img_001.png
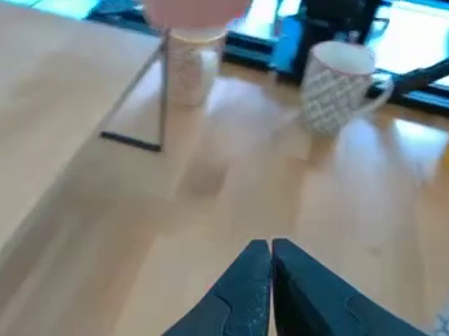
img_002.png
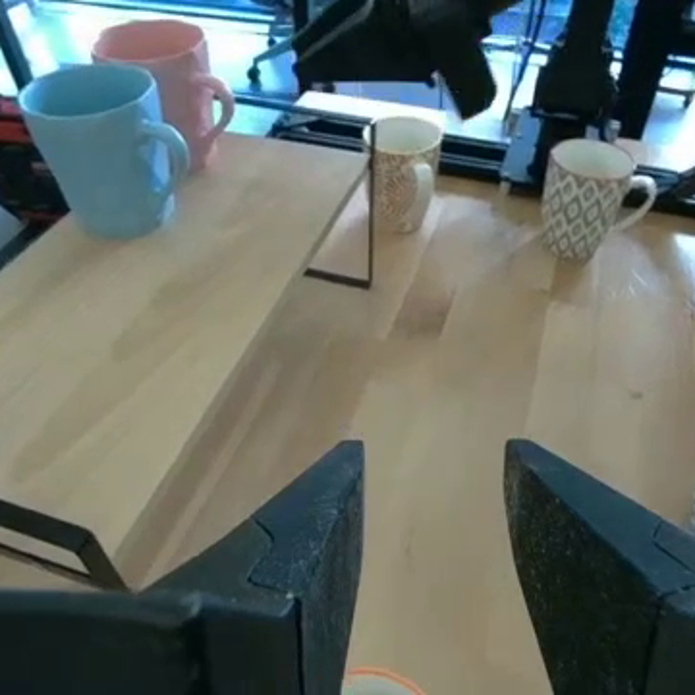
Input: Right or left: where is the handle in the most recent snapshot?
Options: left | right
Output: right
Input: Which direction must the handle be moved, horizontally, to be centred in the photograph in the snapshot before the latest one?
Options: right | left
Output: left
